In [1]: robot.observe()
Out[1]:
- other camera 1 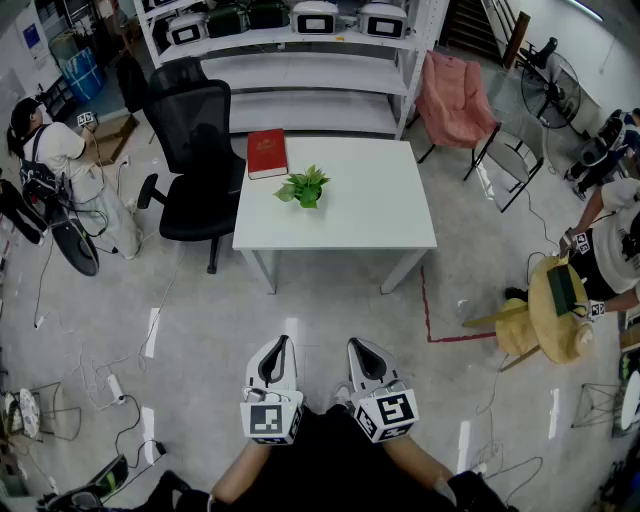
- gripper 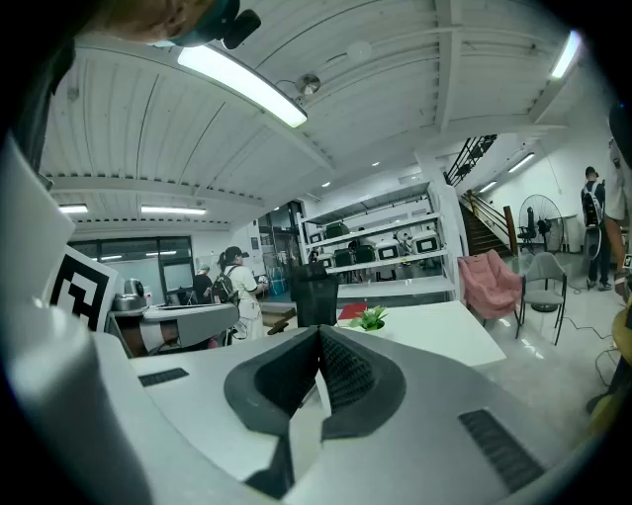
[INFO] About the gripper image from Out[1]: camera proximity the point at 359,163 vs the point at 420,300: The point at 420,300
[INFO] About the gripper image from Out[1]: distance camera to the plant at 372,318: 0.60 metres
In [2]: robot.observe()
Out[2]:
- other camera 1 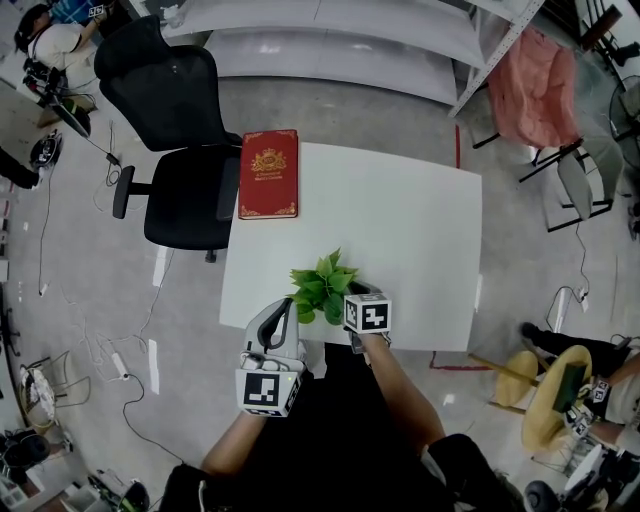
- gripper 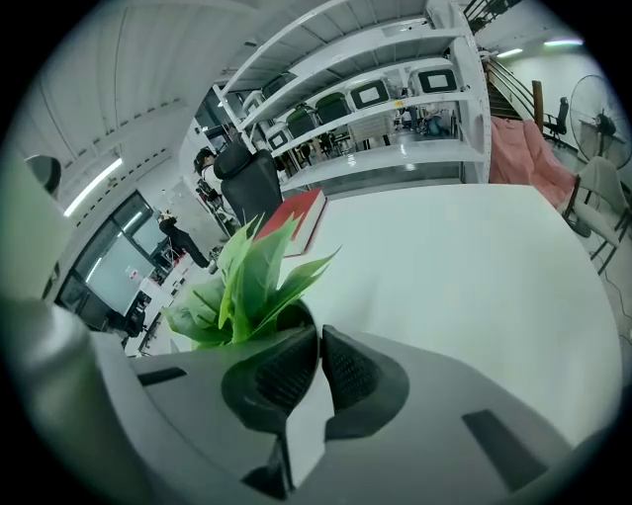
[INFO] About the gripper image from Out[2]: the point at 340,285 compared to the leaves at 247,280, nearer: The leaves at 247,280
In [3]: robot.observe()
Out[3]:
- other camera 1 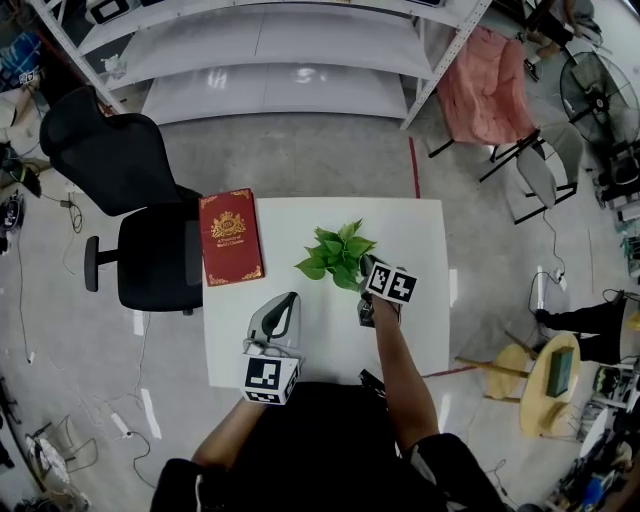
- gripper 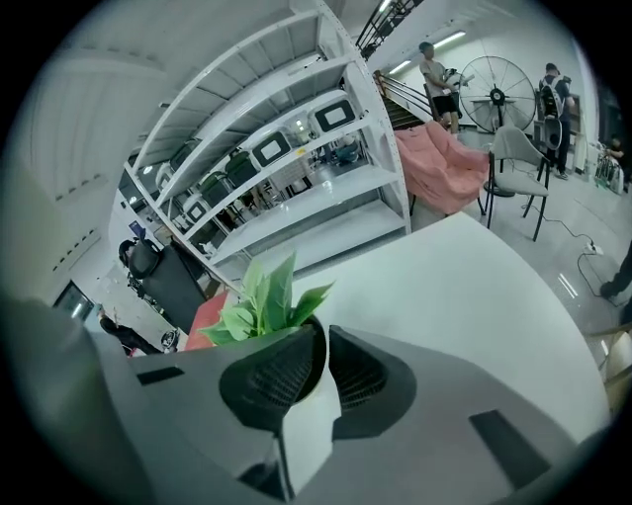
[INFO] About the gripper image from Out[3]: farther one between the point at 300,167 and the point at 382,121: The point at 300,167
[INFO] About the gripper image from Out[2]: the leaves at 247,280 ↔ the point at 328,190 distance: 2.18 metres
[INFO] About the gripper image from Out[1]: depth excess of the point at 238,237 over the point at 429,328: 4.01 metres
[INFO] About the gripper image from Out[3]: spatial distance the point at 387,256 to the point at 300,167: 2.60 metres
